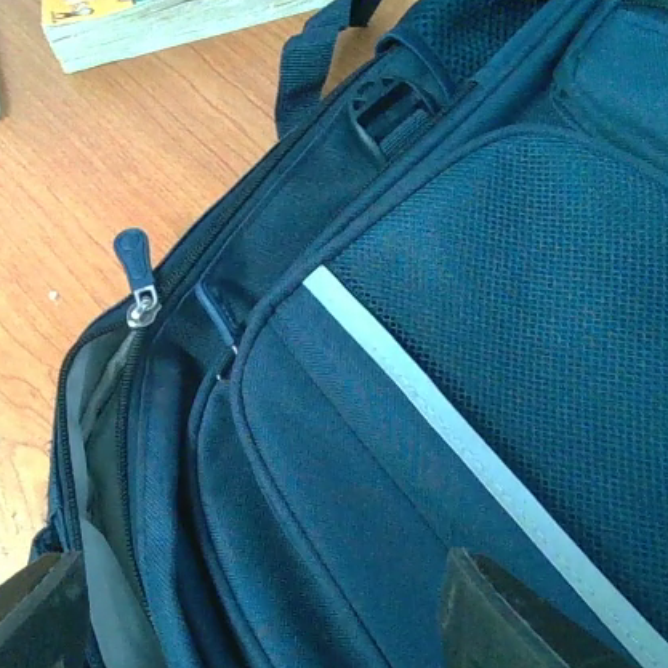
Question: To wedge a folded napkin into the gap between the bag strap seen at (306, 61) and the book seen at (96, 23), which side of the bag strap seen at (306, 61) should it go against, from the camera's view: right or left?
Answer: left

Question: If the left and right halves of the photo were swapped, would the book seen at (96, 23) end up in the right half?
Answer: yes

